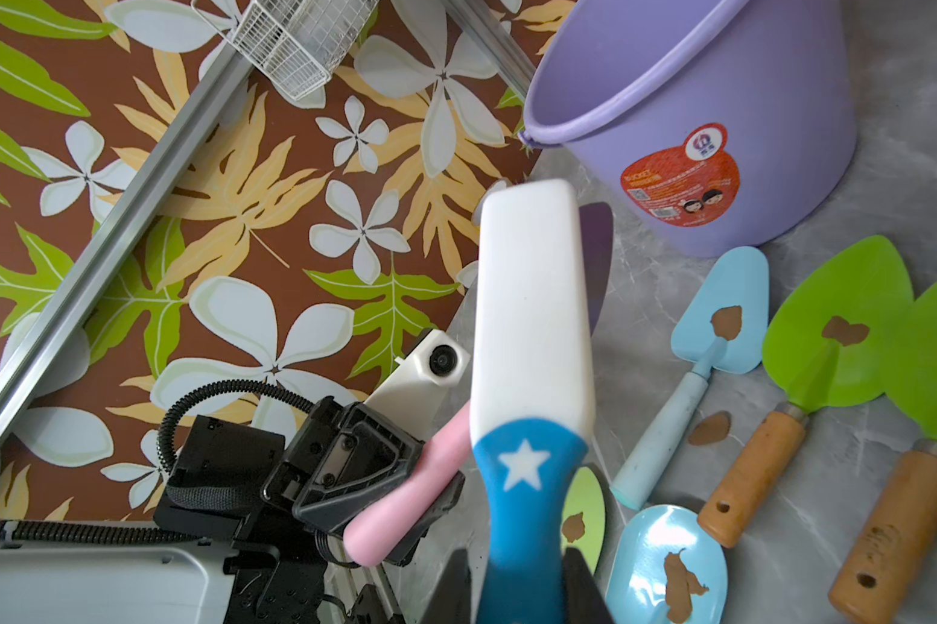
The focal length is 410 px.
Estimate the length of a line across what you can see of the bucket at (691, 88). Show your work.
Physical span ≈ 22.5 cm
Edges: (524, 119), (853, 119)
Span in the image = 853 − 524 = 329 px
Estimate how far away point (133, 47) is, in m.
0.459
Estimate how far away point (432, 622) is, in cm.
7.2
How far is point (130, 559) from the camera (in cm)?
25.9
